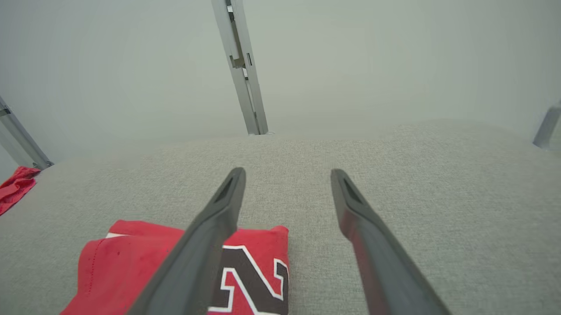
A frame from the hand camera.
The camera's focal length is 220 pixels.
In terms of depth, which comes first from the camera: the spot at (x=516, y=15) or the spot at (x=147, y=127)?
The spot at (x=516, y=15).
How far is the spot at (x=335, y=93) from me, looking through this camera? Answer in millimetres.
683 millimeters.
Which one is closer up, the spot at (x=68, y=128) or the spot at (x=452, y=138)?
The spot at (x=452, y=138).
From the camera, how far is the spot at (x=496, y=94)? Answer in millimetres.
637 millimeters.
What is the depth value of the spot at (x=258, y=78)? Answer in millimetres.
684 millimeters.
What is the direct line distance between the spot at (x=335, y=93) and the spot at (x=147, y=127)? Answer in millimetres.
696 millimeters.
